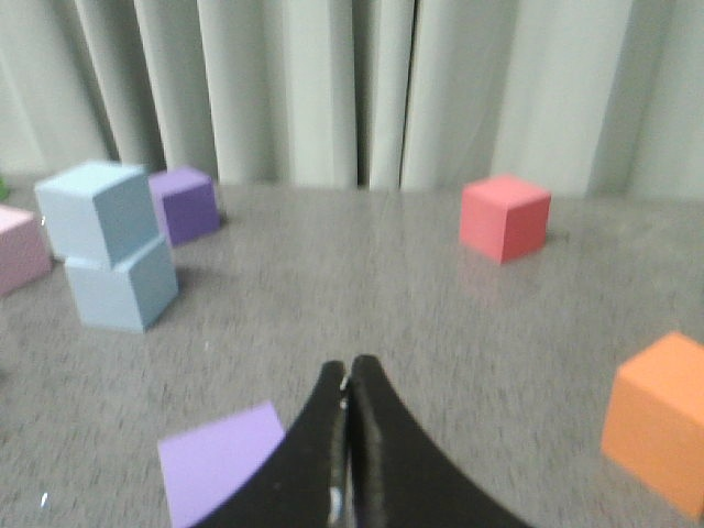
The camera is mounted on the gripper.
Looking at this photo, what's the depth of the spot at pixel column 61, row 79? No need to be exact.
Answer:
72 cm
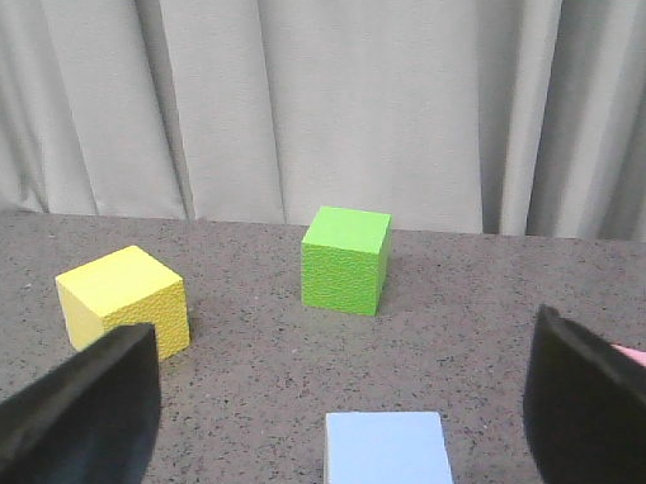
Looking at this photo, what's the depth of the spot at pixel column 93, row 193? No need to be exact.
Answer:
62 cm
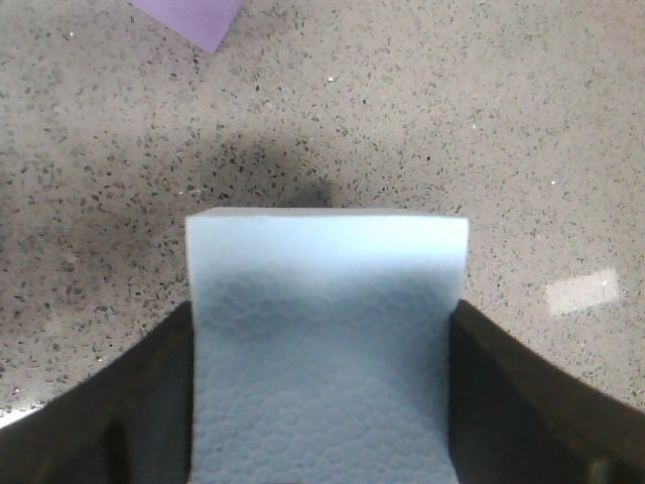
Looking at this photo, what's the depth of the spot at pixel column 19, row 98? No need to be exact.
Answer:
20 cm
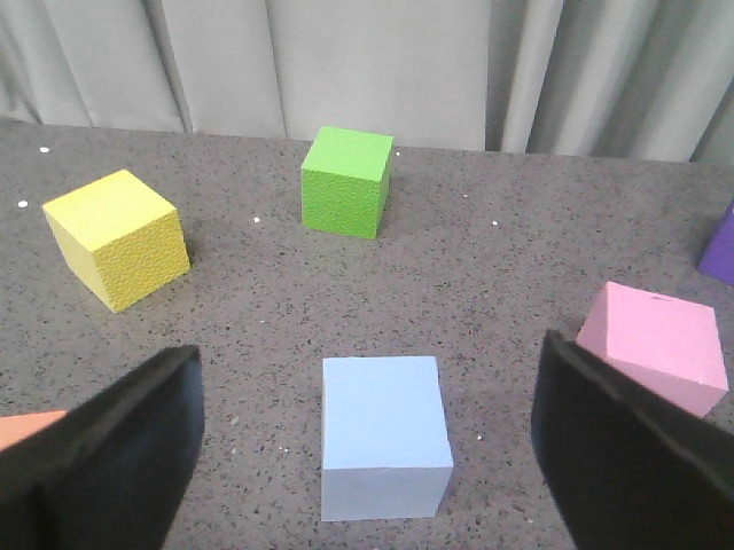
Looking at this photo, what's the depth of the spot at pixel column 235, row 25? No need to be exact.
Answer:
47 cm
